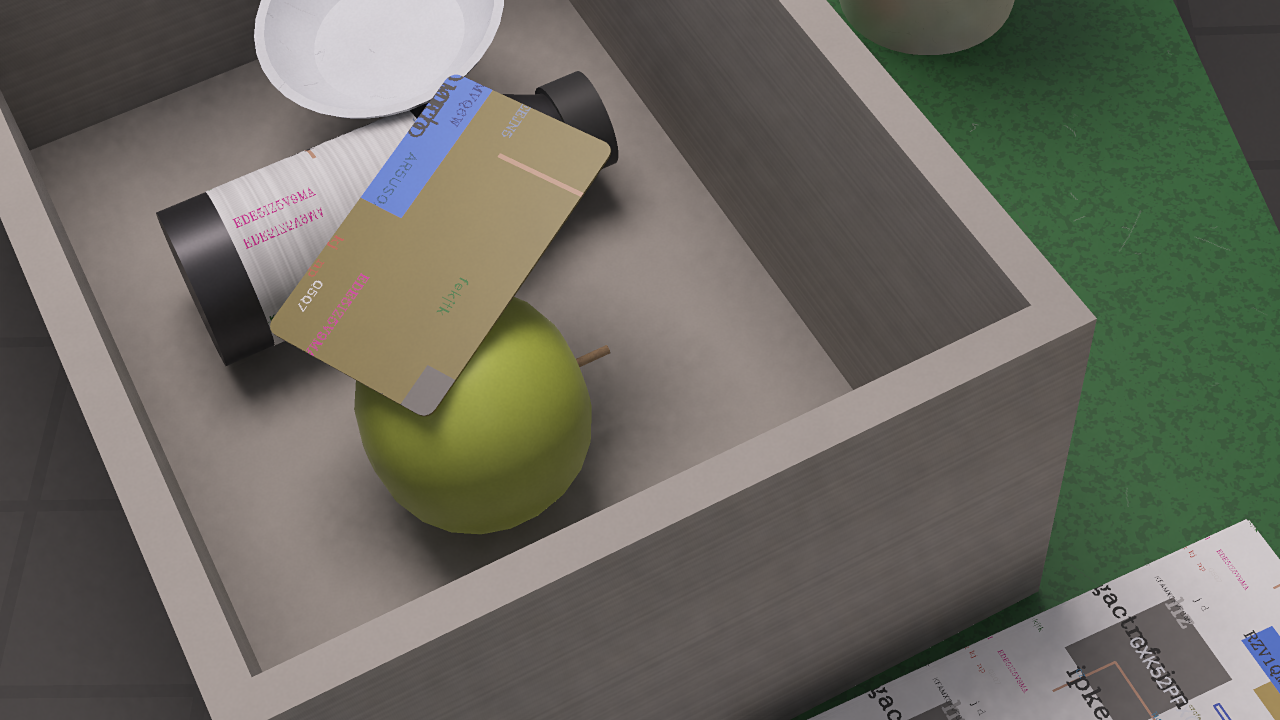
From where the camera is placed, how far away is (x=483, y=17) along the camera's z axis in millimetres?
571

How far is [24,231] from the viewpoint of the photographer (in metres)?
0.445

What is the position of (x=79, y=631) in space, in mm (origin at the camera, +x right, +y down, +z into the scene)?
(-152, 74, 522)

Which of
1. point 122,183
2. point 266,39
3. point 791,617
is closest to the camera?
point 791,617

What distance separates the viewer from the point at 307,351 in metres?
0.490

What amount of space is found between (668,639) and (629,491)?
109 mm

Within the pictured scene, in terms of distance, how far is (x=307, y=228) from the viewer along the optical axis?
536mm

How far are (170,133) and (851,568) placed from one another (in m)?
0.294

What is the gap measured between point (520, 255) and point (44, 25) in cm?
19.7

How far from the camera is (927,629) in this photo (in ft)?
1.612

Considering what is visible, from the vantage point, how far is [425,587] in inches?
20.37

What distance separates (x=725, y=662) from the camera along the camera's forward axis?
0.448 meters

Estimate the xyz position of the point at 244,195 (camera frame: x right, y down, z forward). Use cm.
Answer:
(-11.1, -4.6, 53.9)

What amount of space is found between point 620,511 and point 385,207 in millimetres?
147

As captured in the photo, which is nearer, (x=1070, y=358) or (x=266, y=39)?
(x=1070, y=358)

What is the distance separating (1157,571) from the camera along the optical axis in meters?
0.489

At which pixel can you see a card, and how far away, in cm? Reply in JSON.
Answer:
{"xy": [440, 243], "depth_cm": 49.5}

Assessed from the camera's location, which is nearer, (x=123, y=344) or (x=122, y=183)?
(x=123, y=344)
